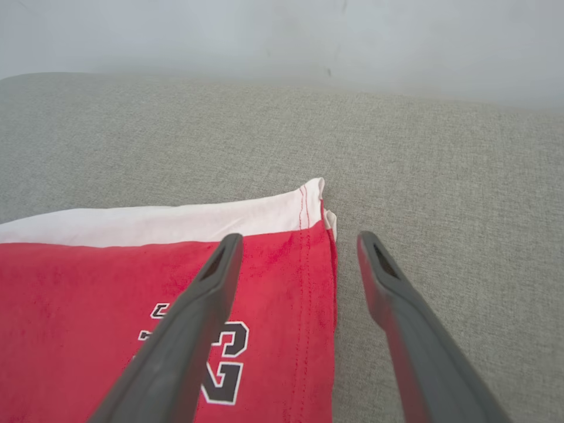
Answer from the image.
Question: How far off is the spot at pixel (227,153) from whoever took this picture in inches? Number only.
Answer: 9.3

Question: Check: the spot at pixel (419,39) nearer than 20 inches to camera? (yes/no)
Answer: yes

Question: Work out whether the spot at pixel (496,27) or the spot at pixel (284,315) is the more distant one.
Answer: spot at pixel (496,27)

Question: Of the spot at pixel (537,40) and the spot at pixel (118,247), which is a longer way from the camera?
Answer: spot at pixel (537,40)

Question: Depth reading at the spot at pixel (548,74) in inches? Number only.
Answer: 11.9

Question: how far the spot at pixel (227,153) from the spot at pixel (118,247)
[inches] Number only.
Answer: 4.1

